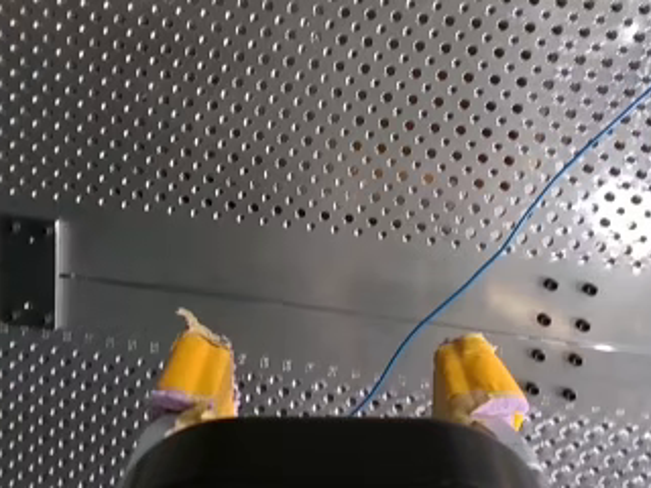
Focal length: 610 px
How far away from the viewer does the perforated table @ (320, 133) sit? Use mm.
The depth is 498 mm.
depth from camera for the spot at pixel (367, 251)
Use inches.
That's 19.9 in.
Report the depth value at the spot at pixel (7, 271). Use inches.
The camera is 21.3 in from the spot at pixel (7, 271).
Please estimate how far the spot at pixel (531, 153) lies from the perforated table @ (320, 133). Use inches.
That's roughly 6.6 in.
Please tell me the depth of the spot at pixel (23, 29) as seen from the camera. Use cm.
The depth is 50.9 cm.
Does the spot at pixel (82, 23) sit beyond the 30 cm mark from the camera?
yes
